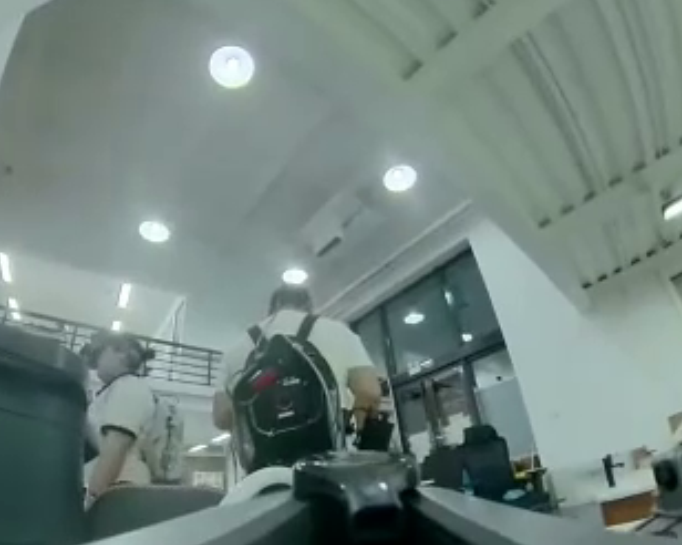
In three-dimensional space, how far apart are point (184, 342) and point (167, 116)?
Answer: Straight line: 3.89m.
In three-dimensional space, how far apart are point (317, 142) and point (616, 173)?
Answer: Straight line: 3.50m.
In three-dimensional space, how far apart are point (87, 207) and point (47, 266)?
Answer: Straight line: 1.31m.
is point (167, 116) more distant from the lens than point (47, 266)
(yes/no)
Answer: No
